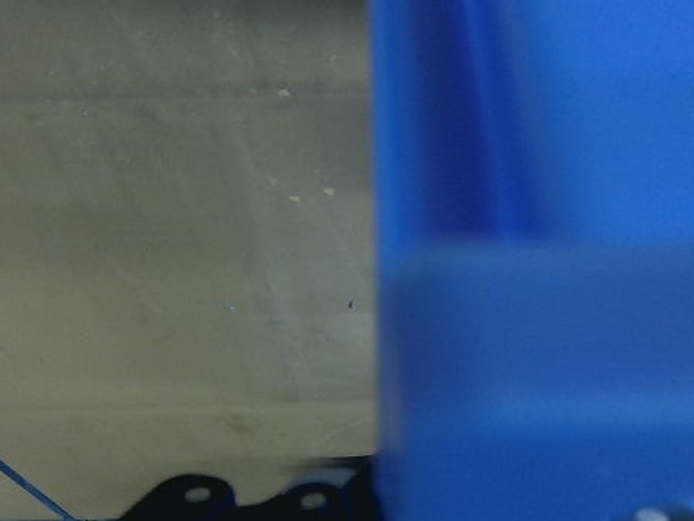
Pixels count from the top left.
Input: Give the depth of the spot at (289, 225) relative to the camera. (in m) Tell me briefly.
Output: Roughly 0.288 m from the viewpoint.
Input: Give the depth of the spot at (138, 317) relative to the camera. (in m) Tell me briefly.
Output: Roughly 0.346 m from the viewpoint.
Input: Give the depth of the spot at (213, 452) relative to the camera. (in m) Tell me briefly.
Output: Roughly 0.485 m from the viewpoint.
Input: Give the depth of the spot at (179, 225) relative to the camera. (in m) Tell me briefly.
Output: Roughly 0.288 m from the viewpoint.
Input: Give the depth of the spot at (322, 122) relative to the camera. (in m) Tell me briefly.
Output: Roughly 0.241 m from the viewpoint.
